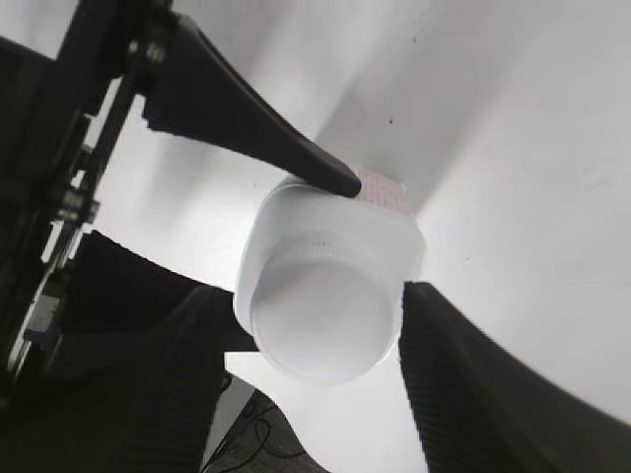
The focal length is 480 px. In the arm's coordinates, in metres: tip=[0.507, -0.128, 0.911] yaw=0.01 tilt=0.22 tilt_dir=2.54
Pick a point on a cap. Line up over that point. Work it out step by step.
Cap: pixel (320, 319)
Where the gripper would land: (318, 304)
Gap right in the image ≈ 0.001 m
Gap up in the image ≈ -0.005 m
Image right, in the arm's axes = (cos(yaw), sin(yaw)) = (cos(0.01), sin(0.01)) = (1.000, 0.010)
Image up, in the arm's axes = (-sin(yaw), cos(yaw)) = (-0.010, 1.000)
Move = gap right × image right + gap up × image up = 0.001 × (1.000, 0.010) + (-0.005) × (-0.010, 1.000) = (0.001, -0.005) m
New position = tip + move = (0.507, -0.128) + (0.001, -0.005) = (0.508, -0.133) m
Distance to move = √(0.001² + (-0.005)²) = 0.005 m
Already lined up (within 0.02 m)? 0.005 < 0.02, so yes
